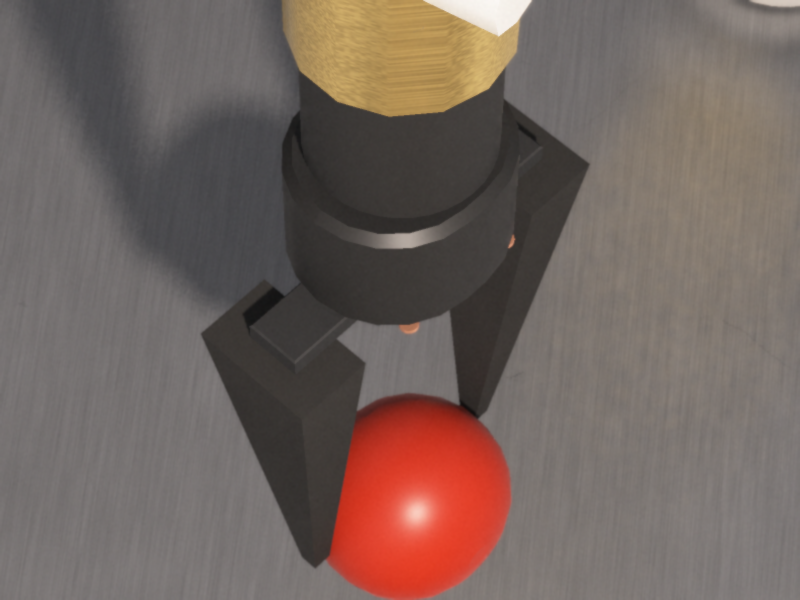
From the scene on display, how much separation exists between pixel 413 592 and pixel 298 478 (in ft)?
0.273

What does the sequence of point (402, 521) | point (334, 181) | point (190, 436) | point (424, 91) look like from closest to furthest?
point (424, 91)
point (334, 181)
point (402, 521)
point (190, 436)

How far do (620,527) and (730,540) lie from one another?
4.5cm

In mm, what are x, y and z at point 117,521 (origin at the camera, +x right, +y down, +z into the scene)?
(-114, 89, 1077)

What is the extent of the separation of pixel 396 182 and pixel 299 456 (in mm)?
97

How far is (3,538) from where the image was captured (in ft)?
3.524

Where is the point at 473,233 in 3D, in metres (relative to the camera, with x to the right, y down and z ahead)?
(0.017, -0.015, 0.621)

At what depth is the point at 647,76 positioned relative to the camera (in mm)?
1140

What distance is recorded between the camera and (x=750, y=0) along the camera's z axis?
1.147 meters

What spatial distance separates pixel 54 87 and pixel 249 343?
511mm

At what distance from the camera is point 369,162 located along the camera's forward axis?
0.592 metres

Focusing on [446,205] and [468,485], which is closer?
[446,205]

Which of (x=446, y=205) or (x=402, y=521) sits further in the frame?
(x=402, y=521)

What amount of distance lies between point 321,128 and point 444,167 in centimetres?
2.9

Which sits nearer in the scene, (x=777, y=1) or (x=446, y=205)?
(x=446, y=205)

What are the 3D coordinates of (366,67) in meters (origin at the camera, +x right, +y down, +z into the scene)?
(-0.007, -0.049, 0.559)

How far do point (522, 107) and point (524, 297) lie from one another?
0.424 m

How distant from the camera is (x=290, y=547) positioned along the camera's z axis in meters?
1.075

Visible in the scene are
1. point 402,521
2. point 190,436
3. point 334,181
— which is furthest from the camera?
point 190,436

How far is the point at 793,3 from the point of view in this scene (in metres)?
1.144

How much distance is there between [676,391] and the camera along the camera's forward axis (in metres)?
1.097

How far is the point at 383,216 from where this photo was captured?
60.9 cm

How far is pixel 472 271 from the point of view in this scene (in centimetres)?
63.5
